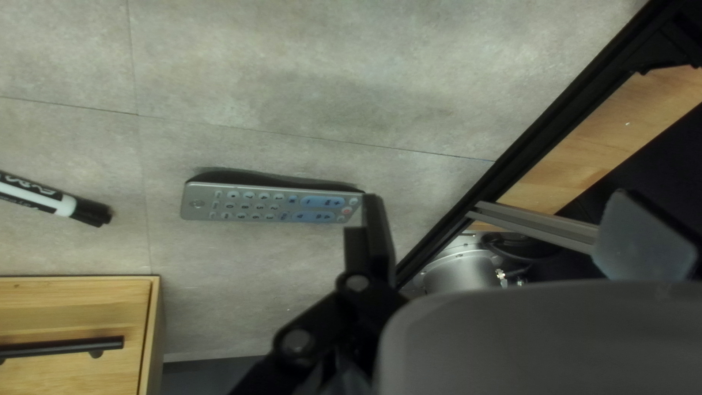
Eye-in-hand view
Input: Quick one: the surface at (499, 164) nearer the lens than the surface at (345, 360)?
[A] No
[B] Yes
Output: [A] No
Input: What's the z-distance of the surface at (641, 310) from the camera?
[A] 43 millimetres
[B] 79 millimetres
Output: [B] 79 millimetres
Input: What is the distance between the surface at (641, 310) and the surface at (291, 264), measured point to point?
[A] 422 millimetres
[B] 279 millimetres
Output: [A] 422 millimetres
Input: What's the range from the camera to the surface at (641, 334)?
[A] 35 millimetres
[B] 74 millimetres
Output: [B] 74 millimetres
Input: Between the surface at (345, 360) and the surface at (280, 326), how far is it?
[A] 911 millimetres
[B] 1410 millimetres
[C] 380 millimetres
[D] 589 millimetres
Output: [D] 589 millimetres
